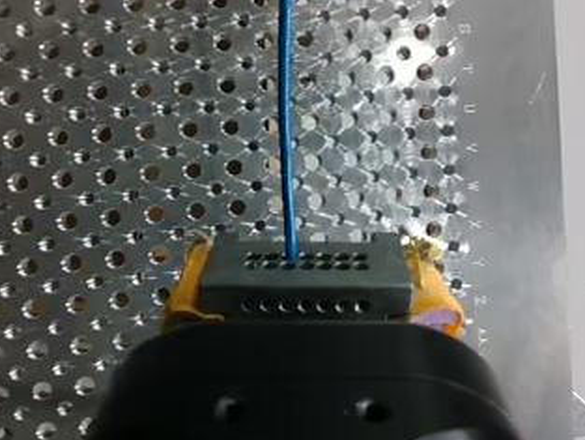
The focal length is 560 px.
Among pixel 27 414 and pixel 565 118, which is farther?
pixel 565 118

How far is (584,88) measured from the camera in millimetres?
324

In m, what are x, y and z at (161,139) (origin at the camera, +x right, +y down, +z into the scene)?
(-0.065, -0.040, 0.285)

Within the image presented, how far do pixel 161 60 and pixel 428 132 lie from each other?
0.141m

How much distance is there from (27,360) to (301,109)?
186 mm

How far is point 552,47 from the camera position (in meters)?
0.303

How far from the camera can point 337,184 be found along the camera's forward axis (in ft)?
0.965

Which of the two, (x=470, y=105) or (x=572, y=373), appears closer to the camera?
(x=470, y=105)

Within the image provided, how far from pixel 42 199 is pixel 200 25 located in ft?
0.382

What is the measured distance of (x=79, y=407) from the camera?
28.6 centimetres

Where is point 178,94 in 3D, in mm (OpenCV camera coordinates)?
(-57, -63, 286)

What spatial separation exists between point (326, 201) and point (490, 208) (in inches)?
3.55

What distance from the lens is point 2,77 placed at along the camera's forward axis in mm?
280

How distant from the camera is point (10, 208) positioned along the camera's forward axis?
280mm

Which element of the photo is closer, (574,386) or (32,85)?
(32,85)

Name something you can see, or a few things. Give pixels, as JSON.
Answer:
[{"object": "black connector", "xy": [298, 264]}, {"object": "blue cable", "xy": [285, 137]}]

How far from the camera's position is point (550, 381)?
0.309 metres

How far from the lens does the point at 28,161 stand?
280 mm
